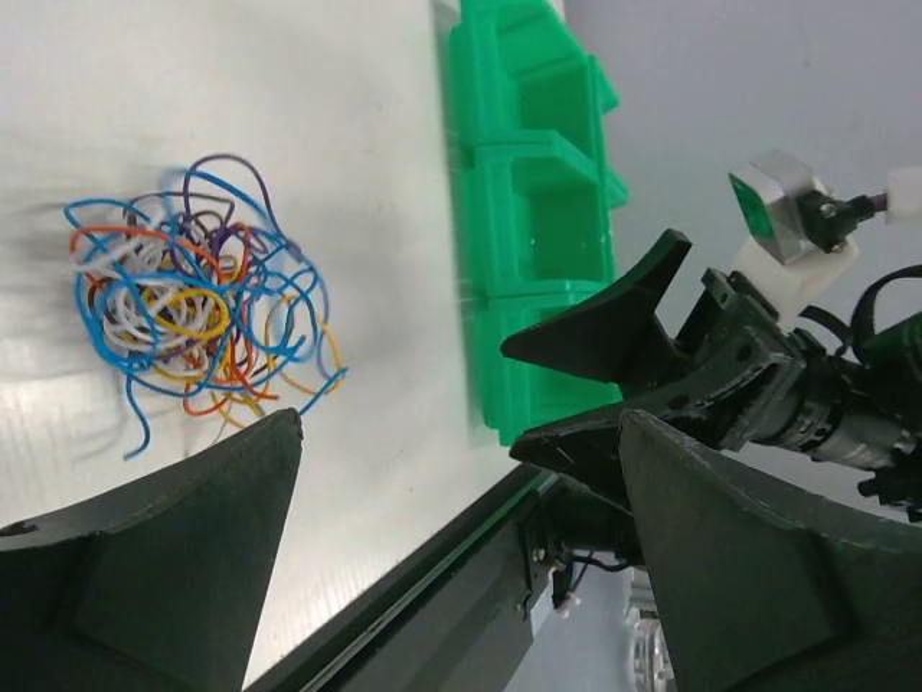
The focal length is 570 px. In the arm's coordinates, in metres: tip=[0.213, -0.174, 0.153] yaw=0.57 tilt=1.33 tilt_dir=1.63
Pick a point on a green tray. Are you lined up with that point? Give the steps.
Green tray: pixel (523, 395)
Spot straight below the gripper: (125, 422)
Offset right in the image ≈ 0.298 m
Offset up in the image ≈ 0.023 m
Image right, in the arm's axes = (cos(yaw), sin(yaw)) = (cos(0.57), sin(0.57)) = (0.842, 0.540)
Image up, in the arm's axes = (-sin(yaw), cos(yaw)) = (-0.540, 0.842)
Move = offset right × image right + offset up × image up = 0.298 × (0.842, 0.540) + 0.023 × (-0.540, 0.842) = (0.238, 0.180) m
Goal = tip + move = (0.213, -0.174) + (0.238, 0.180) = (0.451, 0.006) m
Distance to move = √(0.238² + 0.180²) = 0.298 m
Lined up (within 0.02 m)? 0.298 ≥ 0.02, so no
